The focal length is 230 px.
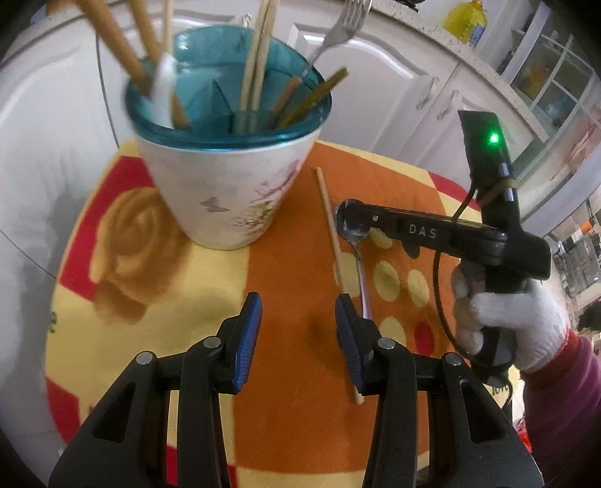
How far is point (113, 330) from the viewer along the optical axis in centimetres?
12.6

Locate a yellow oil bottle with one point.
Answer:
[466,18]

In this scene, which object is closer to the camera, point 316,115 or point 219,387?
point 219,387

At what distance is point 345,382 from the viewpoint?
0.502ft

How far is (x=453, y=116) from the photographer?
450mm

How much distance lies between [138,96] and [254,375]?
18.8cm

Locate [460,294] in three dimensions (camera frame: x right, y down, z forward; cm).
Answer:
(12.1, 3.6, 13.8)

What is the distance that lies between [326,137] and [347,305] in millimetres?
576

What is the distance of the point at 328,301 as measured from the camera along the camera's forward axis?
18.3cm

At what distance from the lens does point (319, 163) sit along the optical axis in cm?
26.2

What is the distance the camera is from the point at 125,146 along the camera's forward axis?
211mm

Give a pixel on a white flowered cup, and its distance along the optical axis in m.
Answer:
(225, 195), 0.112 m

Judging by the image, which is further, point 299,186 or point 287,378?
point 299,186

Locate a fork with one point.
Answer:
(338,33)

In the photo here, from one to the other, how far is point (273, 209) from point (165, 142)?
0.306 ft

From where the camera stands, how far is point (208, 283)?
0.167 meters

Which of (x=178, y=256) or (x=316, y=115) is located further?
(x=178, y=256)

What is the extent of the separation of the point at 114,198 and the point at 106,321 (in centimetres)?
12.4

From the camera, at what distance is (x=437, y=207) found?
11.32 inches

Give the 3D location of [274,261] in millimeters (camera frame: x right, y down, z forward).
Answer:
(-19, 13, 189)
